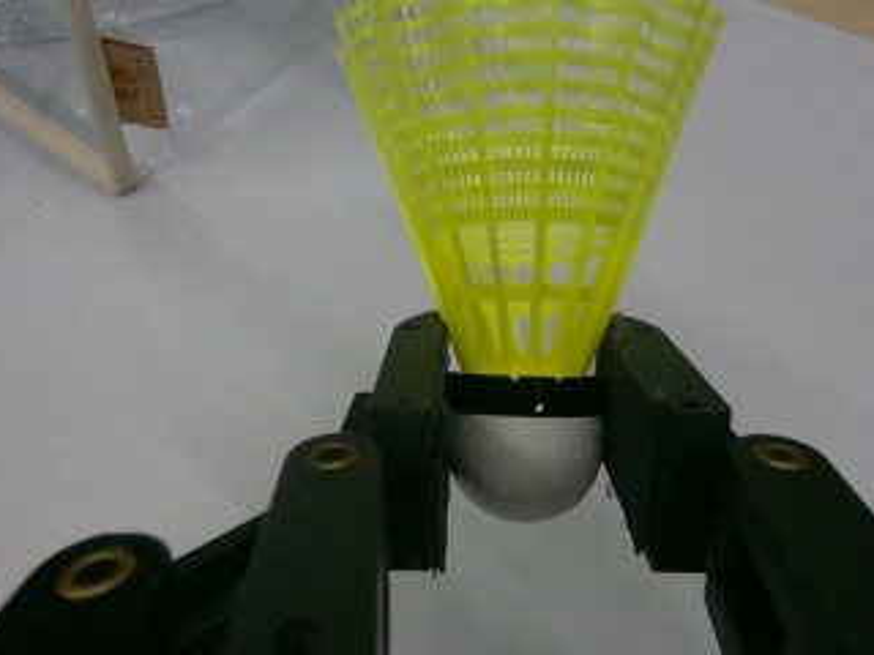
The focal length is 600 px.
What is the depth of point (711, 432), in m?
0.072
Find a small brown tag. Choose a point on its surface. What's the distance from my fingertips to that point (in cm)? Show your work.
Where the fingertips would meet: pixel (521, 361), depth ≈ 11.2 cm
Small brown tag: pixel (132, 61), depth ≈ 21.1 cm
Forward = object depth - fingertip depth = 21.1 - 11.2 = 9.9 cm
Right of the fingertips ≈ -13.1 cm
Down from the fingertips ≈ -10.2 cm
Distance = sqrt(forward^2 + right^2 + down^2) = sqrt(9.9^2 + (-13.1)^2 + (-10.2)^2) = 19.3 cm
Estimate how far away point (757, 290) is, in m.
0.214
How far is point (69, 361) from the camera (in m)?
0.198
